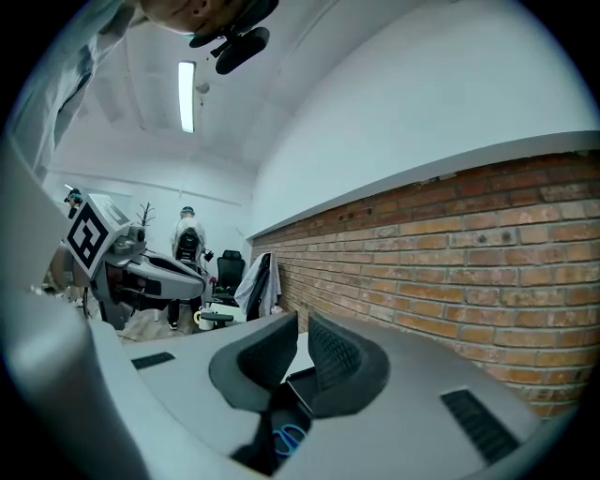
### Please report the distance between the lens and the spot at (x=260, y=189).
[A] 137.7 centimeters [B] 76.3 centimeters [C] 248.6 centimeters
C

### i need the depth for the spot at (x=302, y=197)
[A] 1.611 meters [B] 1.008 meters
B

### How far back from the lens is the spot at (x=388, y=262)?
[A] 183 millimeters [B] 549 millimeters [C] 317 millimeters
B

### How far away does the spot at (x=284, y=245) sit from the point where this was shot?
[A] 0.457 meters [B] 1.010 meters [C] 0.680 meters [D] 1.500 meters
D

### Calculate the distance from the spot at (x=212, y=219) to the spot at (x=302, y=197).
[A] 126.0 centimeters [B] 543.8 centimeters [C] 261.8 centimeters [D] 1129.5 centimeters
C

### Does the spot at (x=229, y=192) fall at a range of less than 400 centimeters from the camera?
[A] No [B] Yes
B

